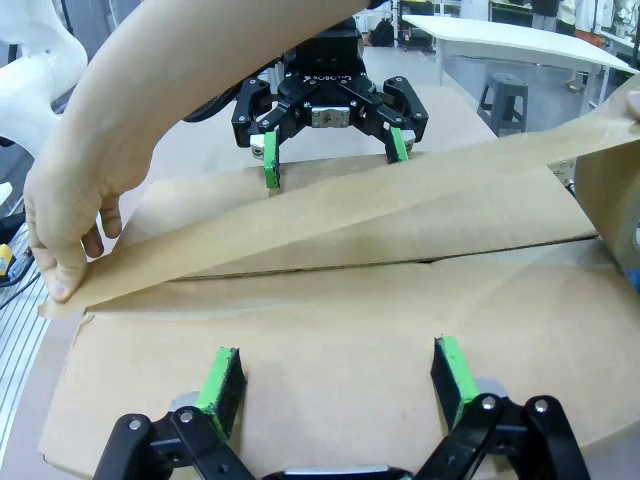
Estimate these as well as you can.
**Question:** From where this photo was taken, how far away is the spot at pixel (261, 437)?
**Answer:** 12.6 cm

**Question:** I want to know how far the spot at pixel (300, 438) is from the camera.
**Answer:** 12.5 cm

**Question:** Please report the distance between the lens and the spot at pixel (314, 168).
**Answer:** 29.9 cm

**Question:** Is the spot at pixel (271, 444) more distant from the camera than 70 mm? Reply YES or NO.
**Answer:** YES

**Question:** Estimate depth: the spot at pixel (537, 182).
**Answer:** 25.6 cm

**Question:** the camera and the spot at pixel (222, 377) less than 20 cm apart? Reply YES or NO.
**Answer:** YES

